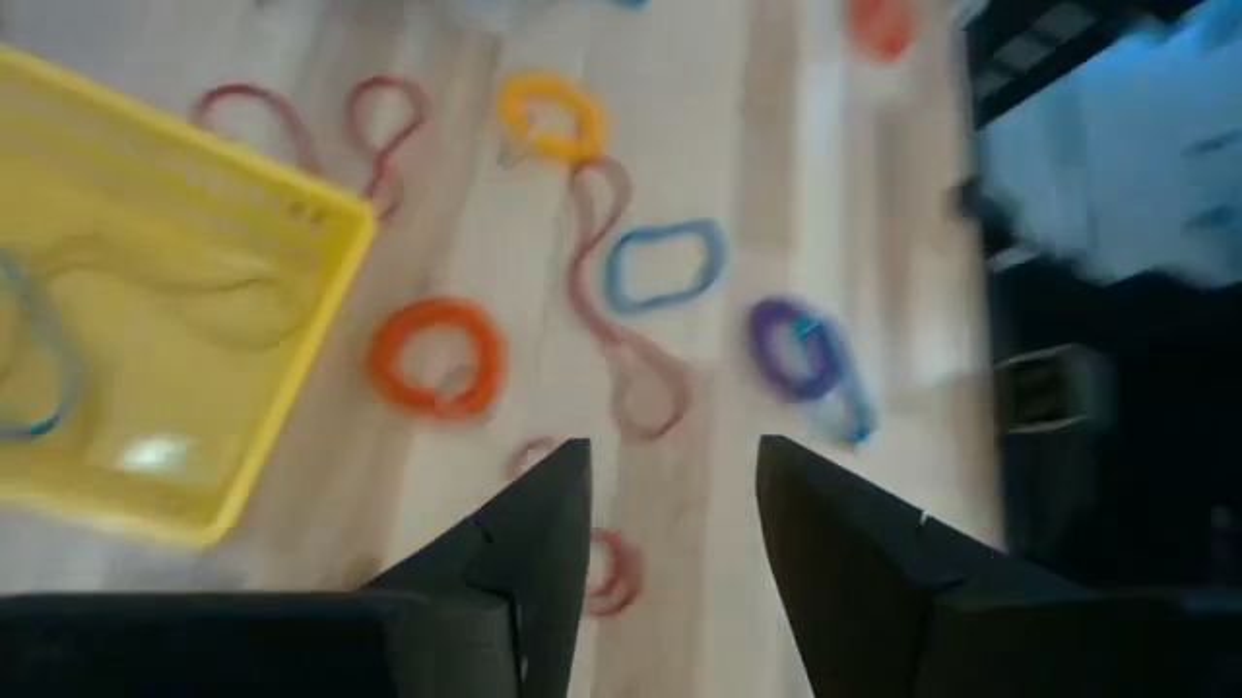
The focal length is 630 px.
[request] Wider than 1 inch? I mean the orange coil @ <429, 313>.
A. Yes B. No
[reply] A. Yes
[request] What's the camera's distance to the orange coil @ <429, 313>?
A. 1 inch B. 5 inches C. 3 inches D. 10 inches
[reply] D. 10 inches
